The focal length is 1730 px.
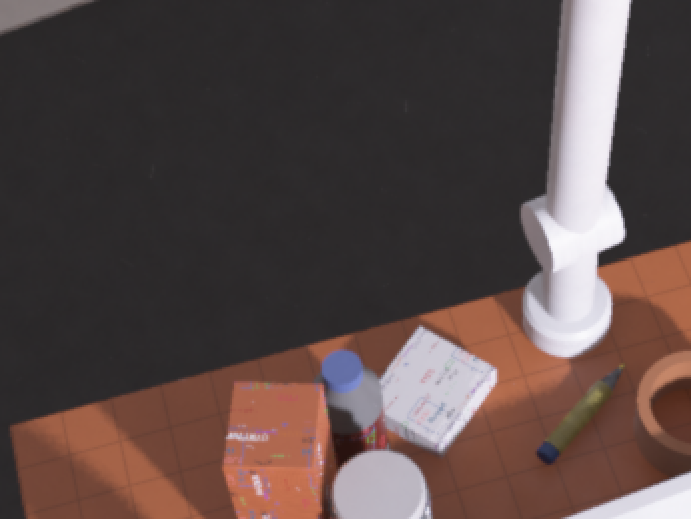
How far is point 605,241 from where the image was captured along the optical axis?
1.353 metres

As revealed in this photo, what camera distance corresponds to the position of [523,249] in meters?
2.287

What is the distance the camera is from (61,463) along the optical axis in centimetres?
145.8

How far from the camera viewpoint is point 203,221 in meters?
2.349

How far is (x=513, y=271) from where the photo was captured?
7.446 ft

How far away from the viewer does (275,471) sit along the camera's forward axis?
123.7 centimetres

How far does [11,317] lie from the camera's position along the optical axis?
229.0 centimetres

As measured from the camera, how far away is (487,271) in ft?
7.456

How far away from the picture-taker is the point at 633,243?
2279 millimetres
